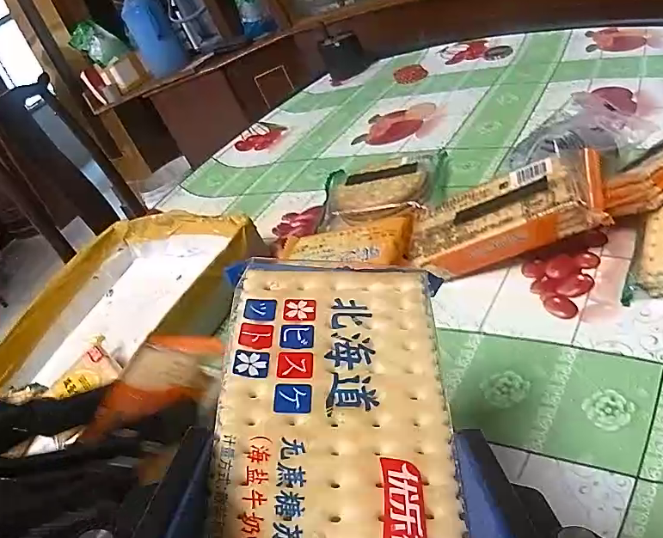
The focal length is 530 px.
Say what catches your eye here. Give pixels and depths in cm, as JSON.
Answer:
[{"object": "blue-edged cracker pack", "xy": [335, 398], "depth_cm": 12.4}, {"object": "box", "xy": [146, 269], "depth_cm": 46.6}, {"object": "loose heap mid-table", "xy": [507, 217], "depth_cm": 26.9}]

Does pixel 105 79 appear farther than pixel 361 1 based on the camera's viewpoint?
Yes

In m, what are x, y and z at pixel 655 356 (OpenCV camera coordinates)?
(0.144, 0.037, 0.201)

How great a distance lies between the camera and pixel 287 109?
687mm

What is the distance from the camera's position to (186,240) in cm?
44.3

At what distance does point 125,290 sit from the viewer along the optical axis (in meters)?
0.450

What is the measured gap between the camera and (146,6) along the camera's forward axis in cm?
161.7

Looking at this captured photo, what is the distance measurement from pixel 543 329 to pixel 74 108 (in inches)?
92.34

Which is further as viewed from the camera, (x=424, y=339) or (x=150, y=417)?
(x=150, y=417)

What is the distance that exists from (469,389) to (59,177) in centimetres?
112.4

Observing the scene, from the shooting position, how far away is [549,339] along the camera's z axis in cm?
23.4

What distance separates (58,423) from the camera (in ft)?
0.564

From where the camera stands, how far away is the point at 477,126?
17.39 inches

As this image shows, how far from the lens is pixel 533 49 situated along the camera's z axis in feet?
1.788

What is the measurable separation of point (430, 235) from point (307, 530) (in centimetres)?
22.6

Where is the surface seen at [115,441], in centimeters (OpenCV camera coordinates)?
(-7.4, 5.8, 16.3)

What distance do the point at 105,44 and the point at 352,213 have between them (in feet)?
6.412

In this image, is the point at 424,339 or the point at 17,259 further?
the point at 17,259
